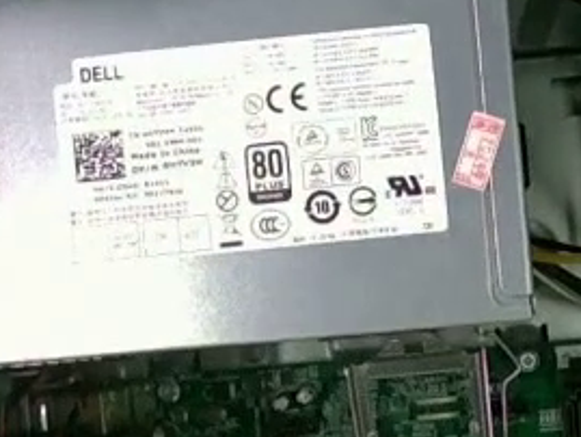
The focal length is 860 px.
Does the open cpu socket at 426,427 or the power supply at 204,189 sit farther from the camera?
It's the open cpu socket.

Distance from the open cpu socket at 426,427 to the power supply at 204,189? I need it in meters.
It comes to 0.162 meters.

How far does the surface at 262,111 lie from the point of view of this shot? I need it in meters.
It's roughly 0.181 meters from the lens.

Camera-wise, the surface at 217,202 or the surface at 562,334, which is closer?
I'd say the surface at 217,202.

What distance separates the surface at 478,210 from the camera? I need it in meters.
That's 0.171 meters.

